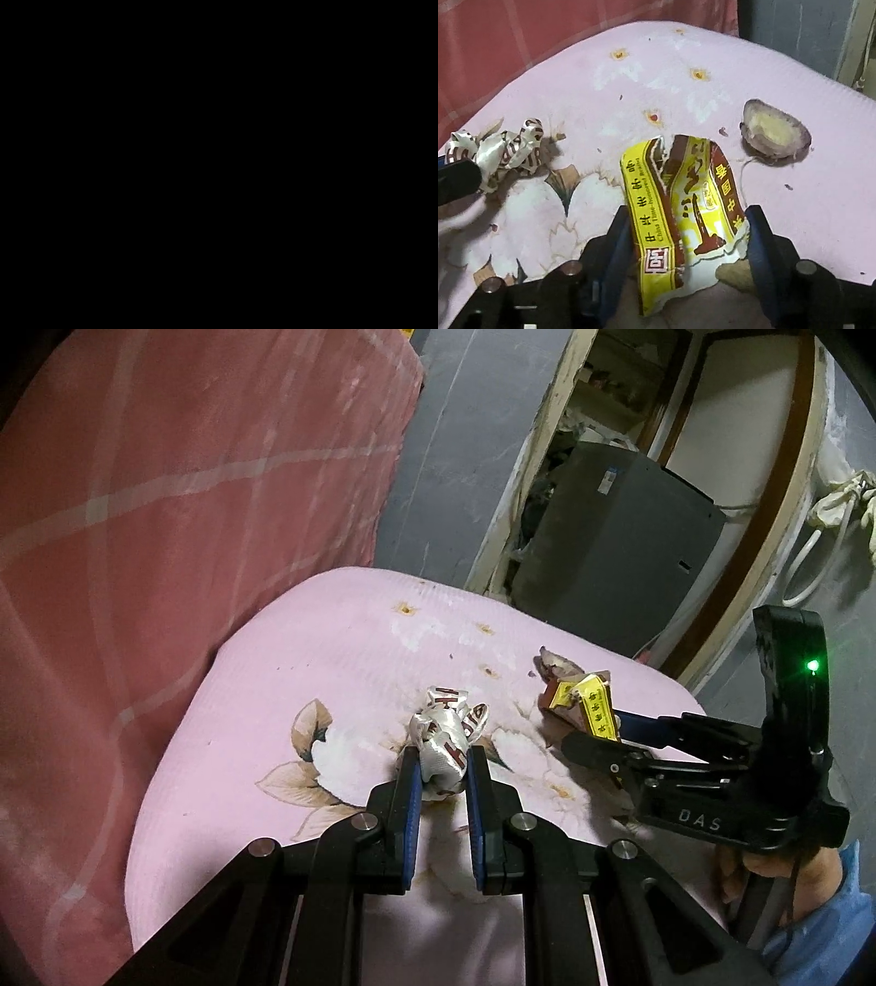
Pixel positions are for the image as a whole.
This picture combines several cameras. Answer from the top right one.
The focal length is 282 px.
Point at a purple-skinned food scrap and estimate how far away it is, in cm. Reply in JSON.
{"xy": [776, 132], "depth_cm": 15.1}
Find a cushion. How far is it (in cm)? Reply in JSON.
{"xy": [874, 219], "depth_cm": 11.9}
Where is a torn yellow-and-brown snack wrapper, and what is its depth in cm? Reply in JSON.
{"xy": [679, 201], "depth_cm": 10.8}
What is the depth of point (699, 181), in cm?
10.9
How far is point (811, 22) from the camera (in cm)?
48.5
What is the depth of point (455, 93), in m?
0.20
